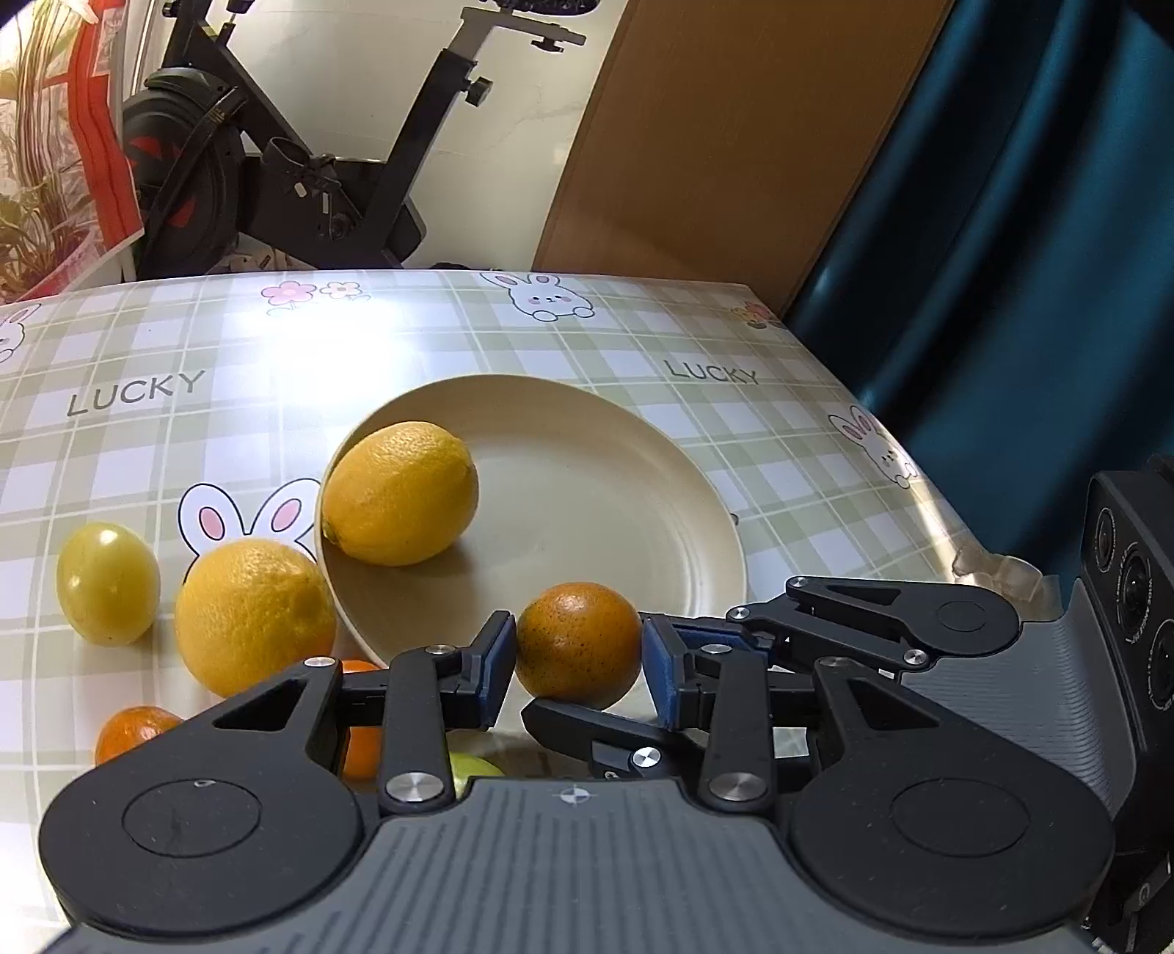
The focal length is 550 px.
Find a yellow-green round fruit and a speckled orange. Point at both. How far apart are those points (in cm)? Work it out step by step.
Yellow-green round fruit: at (401, 494), depth ≈ 19.0 cm
Speckled orange: at (580, 630), depth ≈ 14.5 cm
Difference across the image ≈ 7.3 cm
Depth difference = 19.0 - 14.5 = 4.5 cm
Total distance = √(difference across the image² + depth difference²) = √(7.3² + 4.5²) = 8.6 cm
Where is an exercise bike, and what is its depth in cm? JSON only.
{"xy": [328, 210], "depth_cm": 79.5}
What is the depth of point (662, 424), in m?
0.35
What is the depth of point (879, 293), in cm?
52.3
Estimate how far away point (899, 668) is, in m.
0.14
